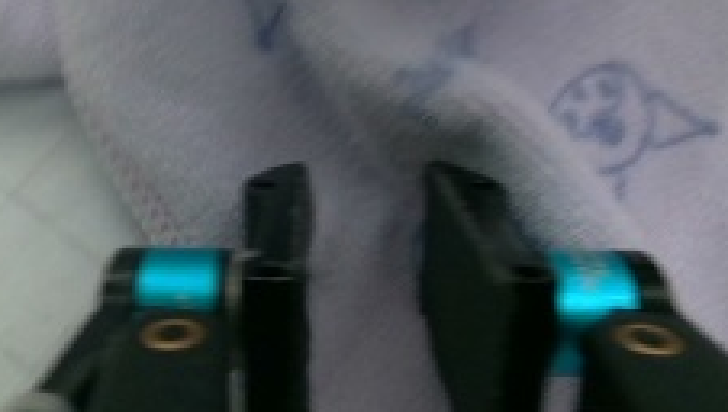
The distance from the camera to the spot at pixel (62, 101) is 4 inches.
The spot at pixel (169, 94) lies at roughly 4 inches from the camera.
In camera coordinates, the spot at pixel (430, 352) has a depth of 4 inches.
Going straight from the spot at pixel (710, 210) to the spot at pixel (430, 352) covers 2 inches.
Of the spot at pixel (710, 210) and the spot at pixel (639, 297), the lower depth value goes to the spot at pixel (639, 297).
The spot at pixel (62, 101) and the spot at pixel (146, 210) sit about 1 inch from each other.
